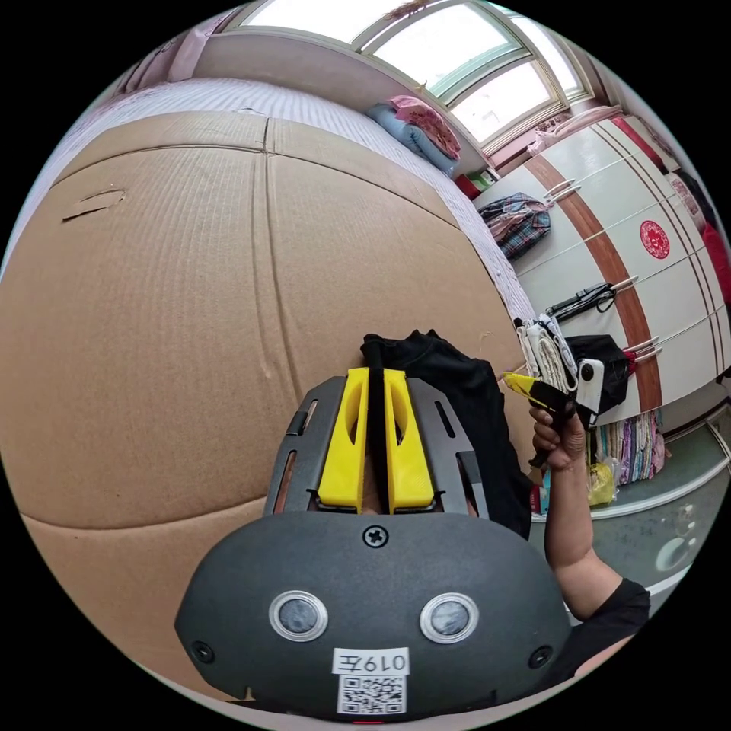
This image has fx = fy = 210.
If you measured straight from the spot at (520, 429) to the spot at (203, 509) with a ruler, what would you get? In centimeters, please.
roughly 116.9 cm
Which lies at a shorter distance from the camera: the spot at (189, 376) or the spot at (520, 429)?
the spot at (189, 376)
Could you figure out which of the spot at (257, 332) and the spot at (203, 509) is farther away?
the spot at (257, 332)
